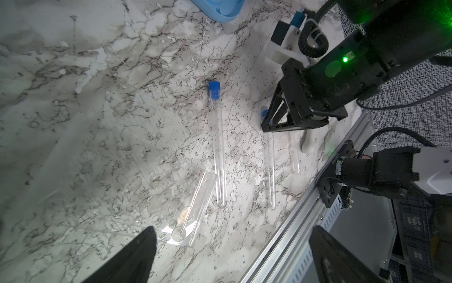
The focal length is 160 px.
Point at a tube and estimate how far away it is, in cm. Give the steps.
Position in the image: (214, 85)
Endpoints: (213, 81), (221, 207)
Size in pixels = sqrt((221 - 213)^2 + (207 - 81)^2) = 126 px
Real size ≈ 16.1 cm
Distance = focal length * real size / size in pixels = 160 * 16.1 / 126 = 20.4 cm
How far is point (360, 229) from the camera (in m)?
0.479
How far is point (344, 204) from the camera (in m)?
0.417
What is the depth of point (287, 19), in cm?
31.6
